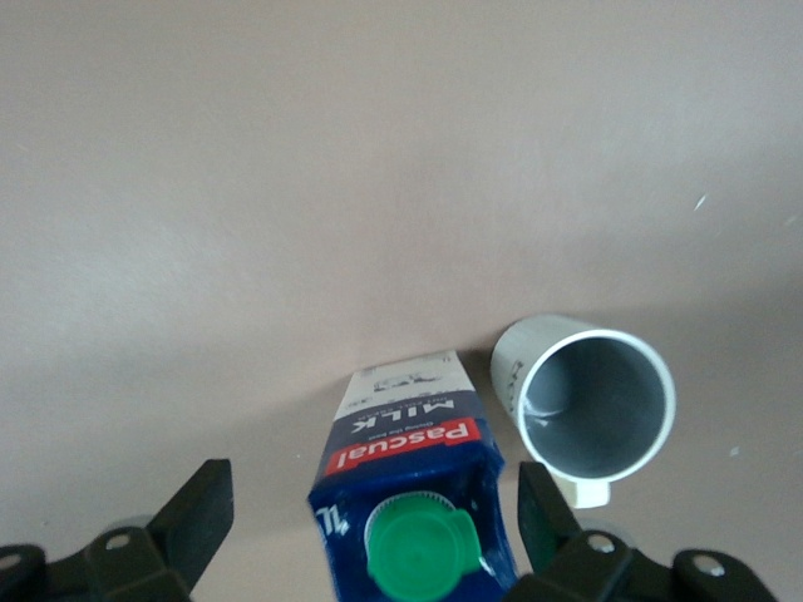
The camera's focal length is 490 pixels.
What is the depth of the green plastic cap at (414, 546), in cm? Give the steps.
Actual size ≈ 3.5 cm
Opposite edges: (366, 546), (479, 546)
Size in the image = 479 - 366 = 113 px
Depth = focal length × actual size / size in the image = 490 × 3.5 / 113 = 15.2 cm
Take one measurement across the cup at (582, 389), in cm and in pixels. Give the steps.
Actual size ≈ 11.2 cm
Opposite edges: (527, 318), (642, 465)
Size in the image = √((642 - 527)² + (465 - 318)²) = 187 px
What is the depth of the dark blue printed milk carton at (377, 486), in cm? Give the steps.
Actual size ≈ 6.2 cm
Opposite edges: (310, 494), (499, 473)
Size in the image = √((499 - 310)² + (494 - 473)²) = 190 px
Depth = focal length × actual size / size in the image = 490 × 6.2 / 190 = 16.0 cm
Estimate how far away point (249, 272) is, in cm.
34.0
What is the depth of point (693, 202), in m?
0.337
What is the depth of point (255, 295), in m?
0.342
